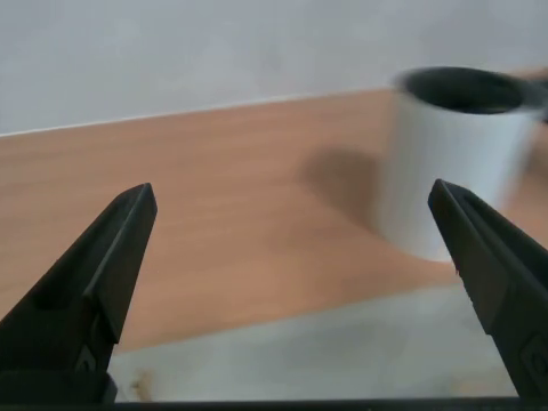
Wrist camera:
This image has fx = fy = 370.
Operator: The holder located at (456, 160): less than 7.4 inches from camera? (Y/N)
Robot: N.
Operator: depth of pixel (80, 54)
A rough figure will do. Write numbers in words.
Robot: Twenty-eight inches.
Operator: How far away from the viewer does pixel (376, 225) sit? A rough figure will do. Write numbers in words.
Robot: Twenty-one inches.
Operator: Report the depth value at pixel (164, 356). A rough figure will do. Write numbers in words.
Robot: Eighteen inches.
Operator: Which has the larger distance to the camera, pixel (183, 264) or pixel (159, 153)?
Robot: Pixel (159, 153).
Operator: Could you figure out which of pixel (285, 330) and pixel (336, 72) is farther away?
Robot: Pixel (336, 72).
